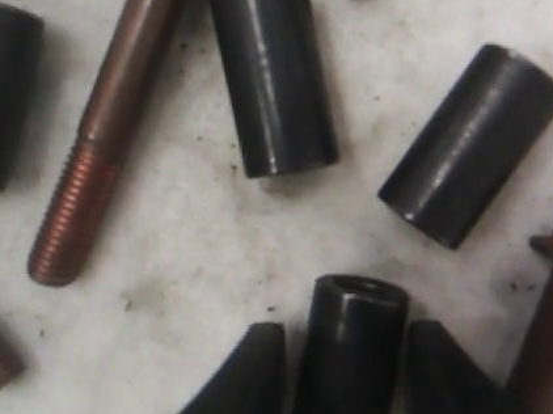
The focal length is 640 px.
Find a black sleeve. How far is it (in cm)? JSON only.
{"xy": [346, 383], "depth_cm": 11.0}
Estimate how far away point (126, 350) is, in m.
0.126
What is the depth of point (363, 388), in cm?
11.0
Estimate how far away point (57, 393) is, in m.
0.127
